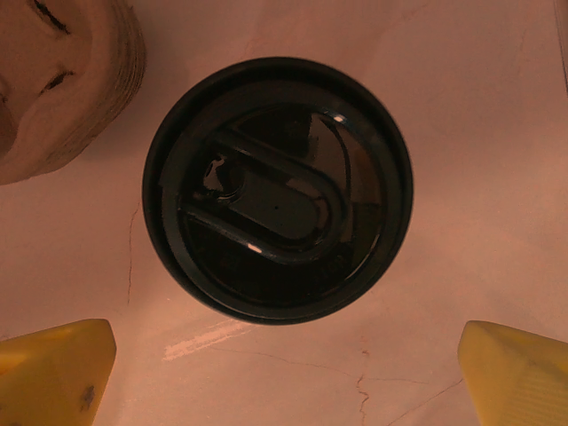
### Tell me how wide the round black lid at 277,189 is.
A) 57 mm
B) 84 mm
B) 84 mm

